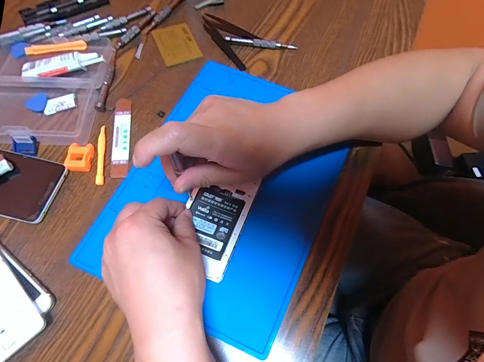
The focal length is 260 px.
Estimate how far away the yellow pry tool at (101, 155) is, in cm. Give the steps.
Opposite edges: (102, 125), (99, 186)
Physical size parallel to the image plane ≈ 7.5 cm
Size in the image = √((102 - 99)² + (186 - 125)²) = 61 px
Distance from the camera = focal length × physical size / size in the image = 260 × 7.5 / 61 = 32.0 cm
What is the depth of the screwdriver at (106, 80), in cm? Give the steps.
Opposite edges: (116, 50), (98, 111)
Physical size parallel to the image plane ≈ 8.7 cm
Size in the image = √((116 - 98)² + (111 - 50)²) = 64 px
Distance from the camera = focal length × physical size / size in the image = 260 × 8.7 / 64 = 35.3 cm
